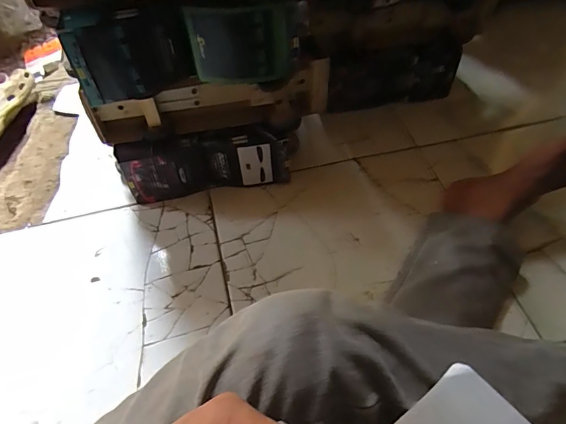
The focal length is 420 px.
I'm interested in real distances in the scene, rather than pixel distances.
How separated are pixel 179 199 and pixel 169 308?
0.653ft

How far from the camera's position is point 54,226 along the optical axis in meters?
0.699

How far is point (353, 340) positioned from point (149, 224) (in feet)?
1.478

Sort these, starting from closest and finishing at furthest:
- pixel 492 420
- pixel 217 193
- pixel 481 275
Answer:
1. pixel 492 420
2. pixel 481 275
3. pixel 217 193

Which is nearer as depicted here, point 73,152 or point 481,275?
point 481,275

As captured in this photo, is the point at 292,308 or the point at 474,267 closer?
the point at 292,308

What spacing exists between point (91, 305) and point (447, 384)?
1.846 ft

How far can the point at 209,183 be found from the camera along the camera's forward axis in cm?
71.6

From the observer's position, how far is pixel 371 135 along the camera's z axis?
0.798 metres

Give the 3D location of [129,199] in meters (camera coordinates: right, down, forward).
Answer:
(-0.268, -0.021, 0.725)

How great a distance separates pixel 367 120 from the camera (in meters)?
0.821

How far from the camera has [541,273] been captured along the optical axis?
24.16 inches

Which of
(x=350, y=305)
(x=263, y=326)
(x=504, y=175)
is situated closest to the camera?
(x=263, y=326)

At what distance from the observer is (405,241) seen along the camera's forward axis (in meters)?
0.656

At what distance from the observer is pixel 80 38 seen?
481 mm

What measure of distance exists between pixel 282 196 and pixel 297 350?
418 millimetres

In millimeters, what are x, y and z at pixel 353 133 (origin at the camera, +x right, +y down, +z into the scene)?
(136, -151, 798)

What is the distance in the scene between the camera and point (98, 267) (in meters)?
0.646

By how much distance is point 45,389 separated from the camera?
0.552 metres

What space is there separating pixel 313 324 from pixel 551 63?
1.047 m

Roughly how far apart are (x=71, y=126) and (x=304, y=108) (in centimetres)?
50.9

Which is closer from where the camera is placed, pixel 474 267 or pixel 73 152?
pixel 474 267

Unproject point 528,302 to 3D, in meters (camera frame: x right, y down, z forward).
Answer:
(0.347, 0.128, 0.586)
